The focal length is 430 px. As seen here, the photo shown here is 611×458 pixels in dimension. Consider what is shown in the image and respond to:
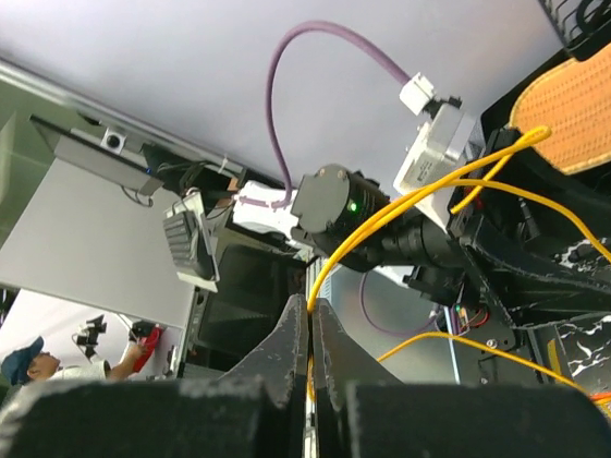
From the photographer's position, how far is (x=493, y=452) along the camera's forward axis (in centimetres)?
3.0

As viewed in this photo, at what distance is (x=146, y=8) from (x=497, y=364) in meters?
0.72

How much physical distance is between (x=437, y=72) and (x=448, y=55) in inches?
1.28

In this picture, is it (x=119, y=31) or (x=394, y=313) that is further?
(x=394, y=313)

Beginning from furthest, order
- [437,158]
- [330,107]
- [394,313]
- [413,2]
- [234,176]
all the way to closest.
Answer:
1. [234,176]
2. [394,313]
3. [330,107]
4. [413,2]
5. [437,158]

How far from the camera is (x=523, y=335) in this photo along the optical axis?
1.866ft

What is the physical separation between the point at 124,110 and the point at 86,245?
5.362ft

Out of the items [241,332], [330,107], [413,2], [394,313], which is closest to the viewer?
[413,2]

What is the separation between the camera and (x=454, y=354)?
2.144 feet

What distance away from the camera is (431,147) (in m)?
0.25

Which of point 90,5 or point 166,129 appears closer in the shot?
point 90,5

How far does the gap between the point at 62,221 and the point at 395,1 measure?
2.10 metres

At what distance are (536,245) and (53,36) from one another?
2.441 ft

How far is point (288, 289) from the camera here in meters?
1.84

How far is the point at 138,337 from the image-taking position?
252.6 centimetres

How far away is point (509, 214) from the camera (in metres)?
0.31

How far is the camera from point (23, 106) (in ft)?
8.59

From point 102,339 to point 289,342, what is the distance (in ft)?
10.46

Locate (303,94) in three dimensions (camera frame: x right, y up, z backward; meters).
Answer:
(-0.003, 0.231, -0.741)

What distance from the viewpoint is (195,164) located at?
2.838 ft

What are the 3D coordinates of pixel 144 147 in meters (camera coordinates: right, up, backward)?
(-0.315, 0.158, -0.842)

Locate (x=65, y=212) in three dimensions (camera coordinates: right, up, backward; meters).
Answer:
(-1.231, 0.086, -2.210)
